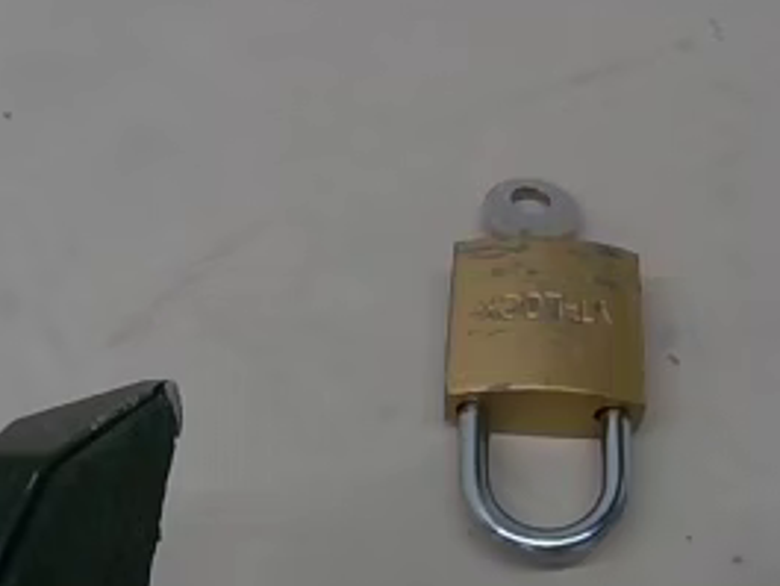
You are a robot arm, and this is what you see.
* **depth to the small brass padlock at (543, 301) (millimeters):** 136
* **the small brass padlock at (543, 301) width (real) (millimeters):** 23
